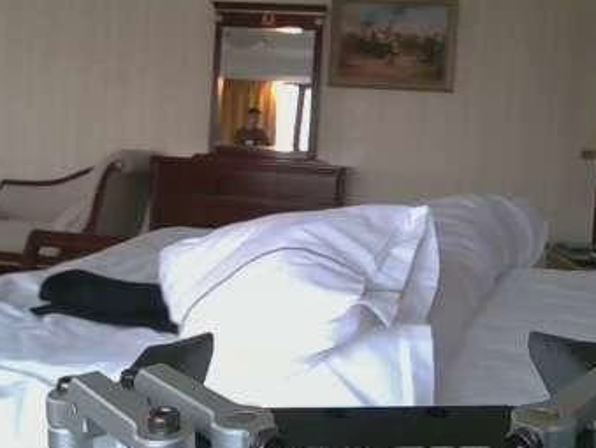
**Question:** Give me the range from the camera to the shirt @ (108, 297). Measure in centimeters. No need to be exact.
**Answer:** 124

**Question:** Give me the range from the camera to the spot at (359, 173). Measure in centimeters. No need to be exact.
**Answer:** 430

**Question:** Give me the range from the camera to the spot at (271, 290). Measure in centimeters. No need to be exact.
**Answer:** 85

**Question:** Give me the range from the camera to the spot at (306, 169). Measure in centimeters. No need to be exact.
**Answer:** 391

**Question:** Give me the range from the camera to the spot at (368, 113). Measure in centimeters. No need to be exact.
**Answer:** 426

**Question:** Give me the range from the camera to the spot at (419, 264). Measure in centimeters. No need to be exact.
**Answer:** 109

